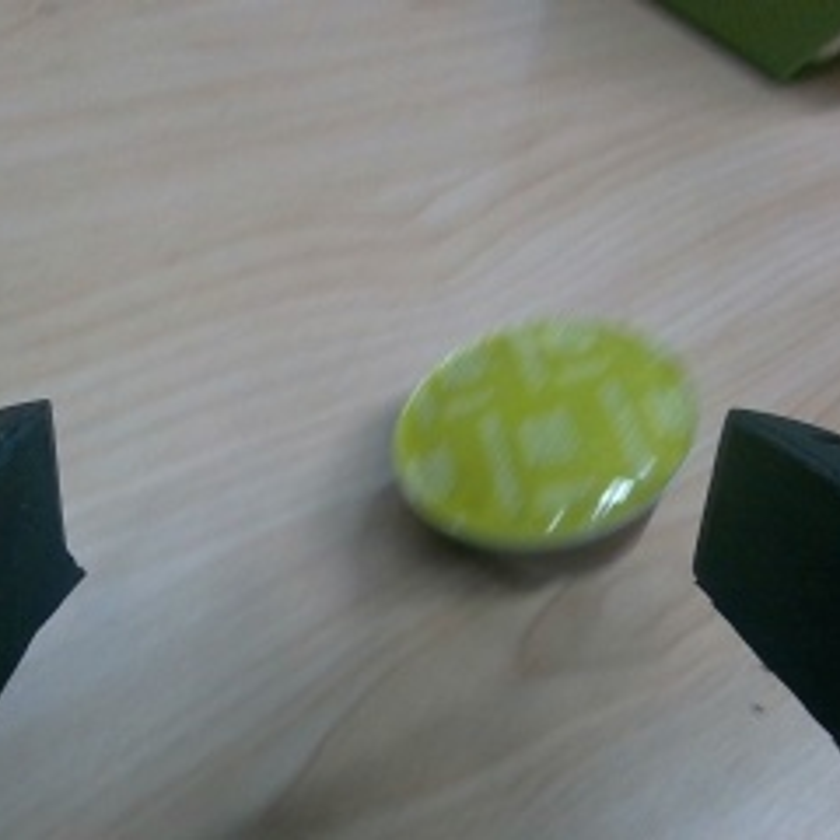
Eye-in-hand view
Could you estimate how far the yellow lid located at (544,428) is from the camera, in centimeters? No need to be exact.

14 cm

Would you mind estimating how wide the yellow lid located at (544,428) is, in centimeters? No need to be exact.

5 cm

